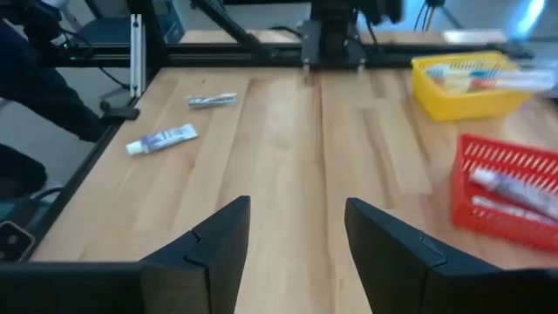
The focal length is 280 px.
Fingertips to the white toothpaste tube @ [153, 142]: how far? Write numbers in words.
Three hundred fifty-nine millimetres
